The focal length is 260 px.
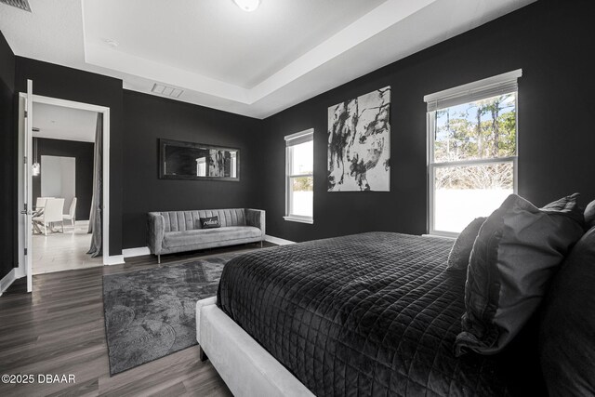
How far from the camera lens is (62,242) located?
18.9ft

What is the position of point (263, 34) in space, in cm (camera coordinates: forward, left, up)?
(340, 44, 213)

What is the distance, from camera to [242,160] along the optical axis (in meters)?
5.93

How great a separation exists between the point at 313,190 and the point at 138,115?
338cm

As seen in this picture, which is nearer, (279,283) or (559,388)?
(559,388)

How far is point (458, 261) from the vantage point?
4.03 ft

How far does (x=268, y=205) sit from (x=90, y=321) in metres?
4.02

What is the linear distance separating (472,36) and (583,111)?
129cm

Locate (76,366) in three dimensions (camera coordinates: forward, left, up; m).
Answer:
(1.67, 1.42, -1.08)

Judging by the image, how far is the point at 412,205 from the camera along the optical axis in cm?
331

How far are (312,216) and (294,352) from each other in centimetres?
381

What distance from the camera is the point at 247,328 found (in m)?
1.39

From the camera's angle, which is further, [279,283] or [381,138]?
[381,138]

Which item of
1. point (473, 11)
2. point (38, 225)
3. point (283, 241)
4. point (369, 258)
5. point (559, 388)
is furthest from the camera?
point (38, 225)

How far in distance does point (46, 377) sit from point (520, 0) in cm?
466

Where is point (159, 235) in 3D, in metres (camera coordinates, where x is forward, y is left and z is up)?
(4.07, 2.15, -0.58)

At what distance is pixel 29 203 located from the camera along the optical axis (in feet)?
9.27

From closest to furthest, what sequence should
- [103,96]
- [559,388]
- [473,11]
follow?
1. [559,388]
2. [473,11]
3. [103,96]

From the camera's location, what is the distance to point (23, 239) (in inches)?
133

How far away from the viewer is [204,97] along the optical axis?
4.82 metres

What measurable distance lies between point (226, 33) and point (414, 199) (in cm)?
321

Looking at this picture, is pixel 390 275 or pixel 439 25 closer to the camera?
pixel 390 275

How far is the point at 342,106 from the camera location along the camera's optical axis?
13.8 ft
